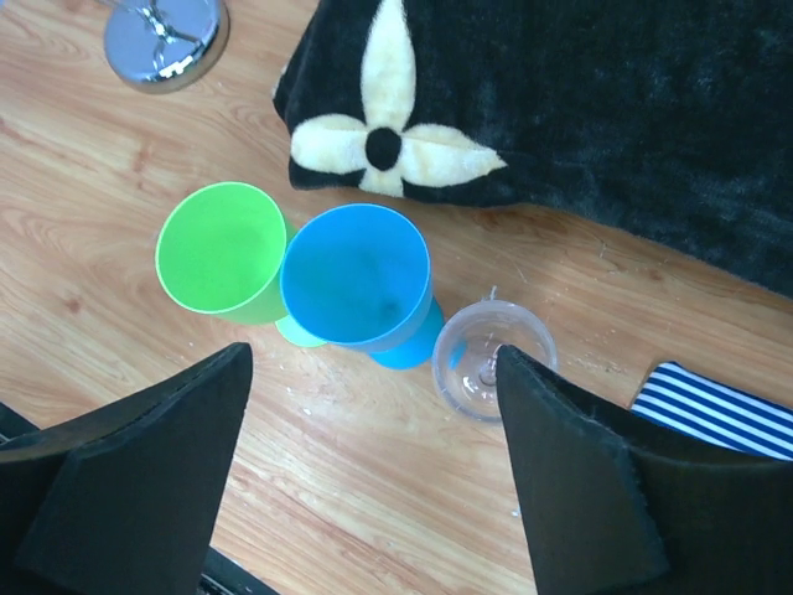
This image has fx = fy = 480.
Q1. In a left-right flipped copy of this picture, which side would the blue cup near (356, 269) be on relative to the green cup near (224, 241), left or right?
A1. Left.

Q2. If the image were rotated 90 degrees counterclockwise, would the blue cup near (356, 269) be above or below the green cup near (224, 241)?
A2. Above.

